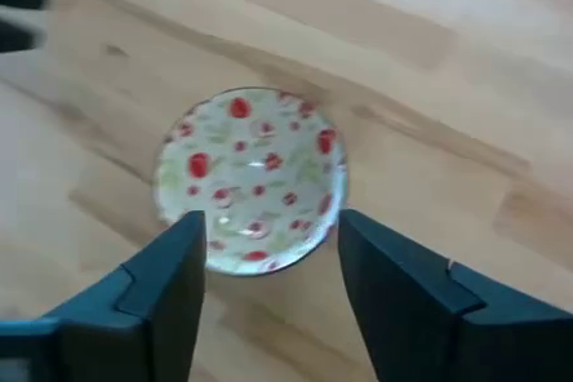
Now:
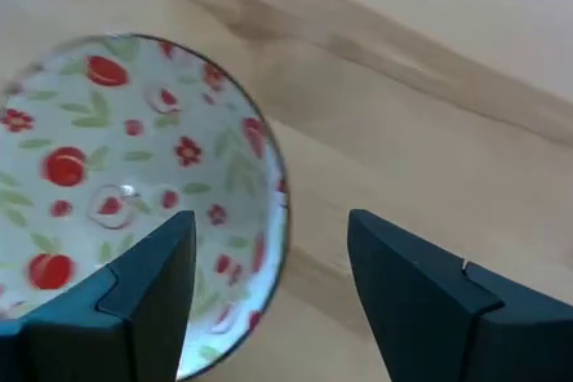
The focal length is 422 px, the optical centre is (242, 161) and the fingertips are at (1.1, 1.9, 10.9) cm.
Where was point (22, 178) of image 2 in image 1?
[179, 166]
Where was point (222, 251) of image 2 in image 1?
[295, 217]
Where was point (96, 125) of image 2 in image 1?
[220, 142]
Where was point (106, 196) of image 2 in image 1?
[219, 187]
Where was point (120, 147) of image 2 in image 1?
[230, 158]
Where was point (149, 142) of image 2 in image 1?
[248, 155]
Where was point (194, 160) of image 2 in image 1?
[276, 167]
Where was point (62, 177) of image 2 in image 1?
[197, 171]
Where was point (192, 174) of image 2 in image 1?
[274, 175]
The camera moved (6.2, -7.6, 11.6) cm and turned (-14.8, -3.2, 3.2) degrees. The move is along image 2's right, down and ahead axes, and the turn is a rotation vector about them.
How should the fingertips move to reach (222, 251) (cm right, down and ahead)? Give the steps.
Match in image 1: (295, 217)
Lens distortion: small
Without the rotation = (295, 217) rotated by (14.8, 3.2, -3.2) degrees = (319, 104)
Parallax in y = 104 - 251 = -147 px
Pixels from centre = 104 - 161 = -57 px
Depth = (focal length * move down - pixels from centre * move ahead) / parallax = (422 * (-7.6) - (-57) * 11.6) / (-147) = (-3207.2 - (-661.2)) / (-147) = -2546 / (-147) = 17.3 cm
Right of the camera = (x - centre x) * depth / focal length = (222 - 242) * 17.3 / 422 = -0.8 cm
Down from the camera = (y - centre y) * depth / focal length = (251 - 161) * 17.3 / 422 = 3.7 cm
From the fingertips = (right, down, depth) - fingertips = (-0.8, 3.7, 17.3) - (1.1, 1.9, 10.9) = (-1.9, 1.8, 6.4) cm
Would closing now pinch that exact spot? no
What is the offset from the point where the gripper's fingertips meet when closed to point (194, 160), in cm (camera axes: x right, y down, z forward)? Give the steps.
Match in image 1: (276, 167)
Lens distortion: small
Without the rotation = (276, 167) rotated by (14.8, 3.2, -3.2) degrees = (299, 53)
Parallax in y = 53 - 160 = -107 px
Pixels from centre = 53 - 161 = -108 px
Depth = (focal length * move down - pixels from centre * move ahead) / parallax = (422 * (-7.6) - (-108) * 11.6) / (-107) = (-3207.2 - (-1252.8)) / (-107) = -1954.4 / (-107) = 18.3 cm
Right of the camera = (x - centre x) * depth / focal length = (194 - 242) * 18.3 / 422 = -2.1 cm
Down from the camera = (y - centre y) * depth / focal length = (160 - 161) * 18.3 / 422 = 0.0 cm
From the fingertips = (right, down, depth) - fingertips = (-2.1, 0.0, 18.3) - (1.1, 1.9, 10.9) = (-3.2, -1.9, 7.4) cm
Would closing now pinch that exact spot? no
